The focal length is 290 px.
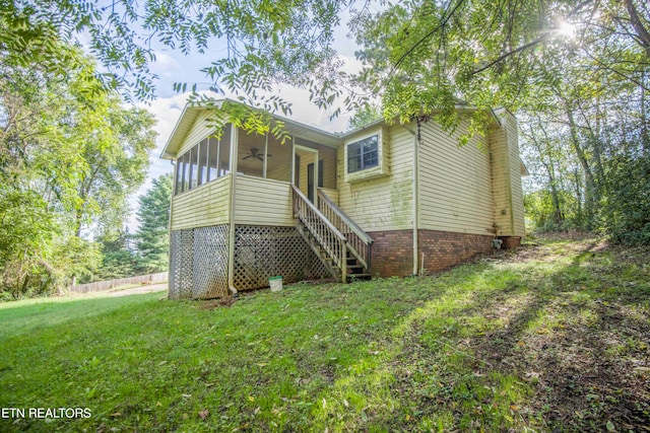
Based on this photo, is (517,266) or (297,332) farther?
(517,266)

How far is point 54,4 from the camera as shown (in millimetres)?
3555

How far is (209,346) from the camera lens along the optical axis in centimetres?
390

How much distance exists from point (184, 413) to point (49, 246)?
24.5 ft

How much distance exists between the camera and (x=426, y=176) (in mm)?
8180

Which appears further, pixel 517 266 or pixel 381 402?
pixel 517 266

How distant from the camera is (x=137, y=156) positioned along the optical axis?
22.5 m

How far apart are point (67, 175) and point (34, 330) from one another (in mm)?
3650

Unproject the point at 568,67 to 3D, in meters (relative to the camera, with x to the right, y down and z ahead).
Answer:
(5.05, -3.10, 6.01)

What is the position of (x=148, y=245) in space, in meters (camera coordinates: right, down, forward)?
(-19.66, 3.29, 32.31)

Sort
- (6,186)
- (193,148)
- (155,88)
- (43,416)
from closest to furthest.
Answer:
(43,416) → (155,88) → (6,186) → (193,148)

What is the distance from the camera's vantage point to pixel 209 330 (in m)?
4.62

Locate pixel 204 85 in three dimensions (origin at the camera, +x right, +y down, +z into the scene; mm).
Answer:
(-1109, -1207, 2668)

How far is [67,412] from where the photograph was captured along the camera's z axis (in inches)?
105

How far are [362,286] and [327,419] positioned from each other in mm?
4315

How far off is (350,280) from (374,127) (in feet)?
15.1

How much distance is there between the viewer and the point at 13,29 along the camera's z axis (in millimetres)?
3449

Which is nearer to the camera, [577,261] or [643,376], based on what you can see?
[643,376]

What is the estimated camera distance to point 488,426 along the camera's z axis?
194cm

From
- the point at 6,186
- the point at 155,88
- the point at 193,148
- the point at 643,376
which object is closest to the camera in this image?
the point at 643,376

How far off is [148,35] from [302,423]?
451 centimetres

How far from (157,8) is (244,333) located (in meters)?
4.35

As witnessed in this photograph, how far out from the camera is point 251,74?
9.21 ft
